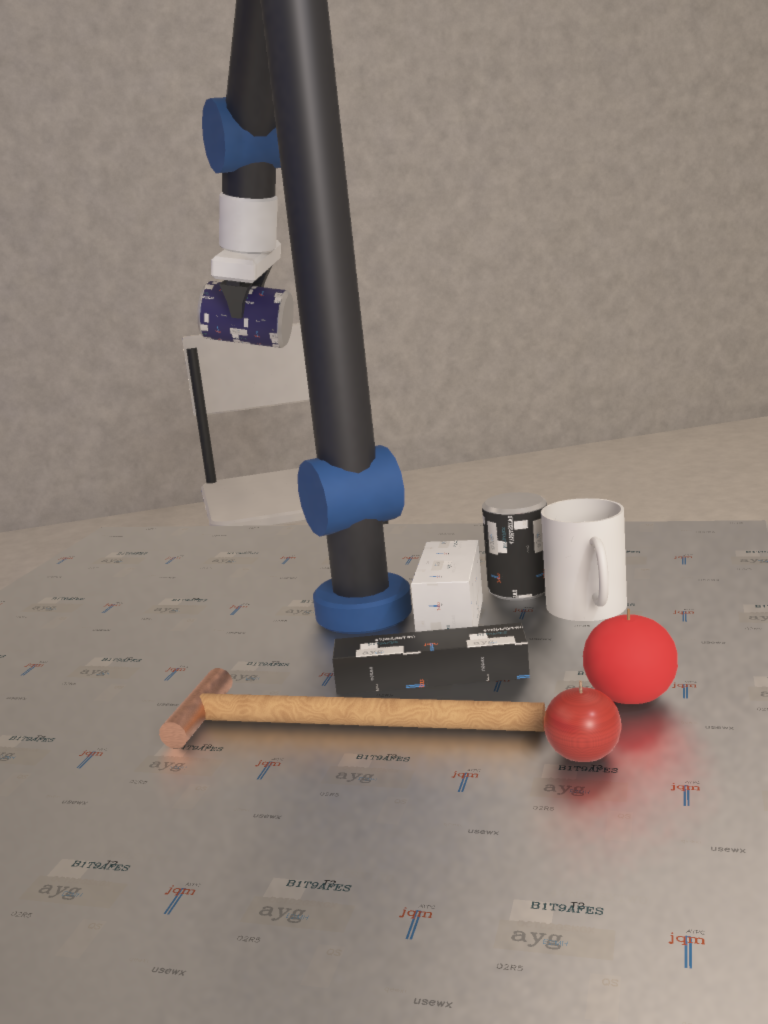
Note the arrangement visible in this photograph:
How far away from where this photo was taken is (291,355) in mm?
2754

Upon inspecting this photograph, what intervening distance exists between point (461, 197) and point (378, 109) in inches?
18.90

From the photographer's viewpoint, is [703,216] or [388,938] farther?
[703,216]

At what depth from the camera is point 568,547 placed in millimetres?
1104

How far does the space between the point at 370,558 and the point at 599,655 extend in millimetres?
319

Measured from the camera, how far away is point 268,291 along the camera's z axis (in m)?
1.323

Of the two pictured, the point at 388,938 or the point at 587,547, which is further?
the point at 587,547

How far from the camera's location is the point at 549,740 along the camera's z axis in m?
0.847

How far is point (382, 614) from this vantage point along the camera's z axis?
114.3 centimetres

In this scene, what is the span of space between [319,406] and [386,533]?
1.343 ft

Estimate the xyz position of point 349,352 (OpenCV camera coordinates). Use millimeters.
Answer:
(-36, -166, 1085)

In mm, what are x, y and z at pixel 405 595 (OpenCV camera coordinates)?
(24, 93, 1164)

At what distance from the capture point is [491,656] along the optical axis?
999mm

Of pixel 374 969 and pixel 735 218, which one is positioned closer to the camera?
pixel 374 969

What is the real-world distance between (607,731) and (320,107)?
646 mm

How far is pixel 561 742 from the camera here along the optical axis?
833 millimetres

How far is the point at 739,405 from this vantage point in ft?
15.777
